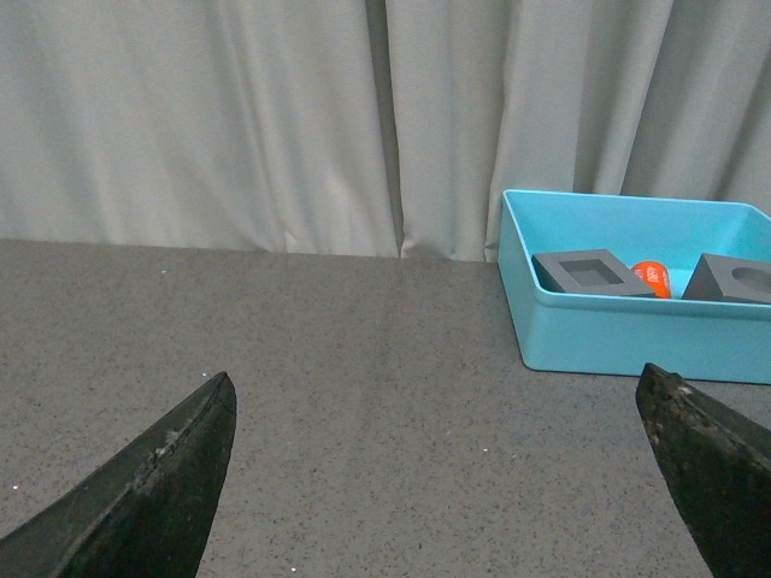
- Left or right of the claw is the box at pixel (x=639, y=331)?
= right
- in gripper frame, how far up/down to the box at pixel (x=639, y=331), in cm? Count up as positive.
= -18.5
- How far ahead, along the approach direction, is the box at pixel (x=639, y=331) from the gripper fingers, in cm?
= 29.1
